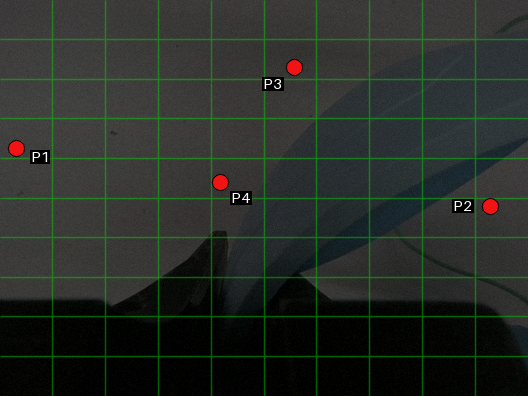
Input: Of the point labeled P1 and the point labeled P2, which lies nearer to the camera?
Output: point labeled P2
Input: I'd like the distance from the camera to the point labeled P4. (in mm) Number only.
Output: 333
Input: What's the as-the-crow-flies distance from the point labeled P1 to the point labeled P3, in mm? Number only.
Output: 287
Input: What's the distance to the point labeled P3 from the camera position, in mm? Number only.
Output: 320
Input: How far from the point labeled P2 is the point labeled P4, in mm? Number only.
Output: 233
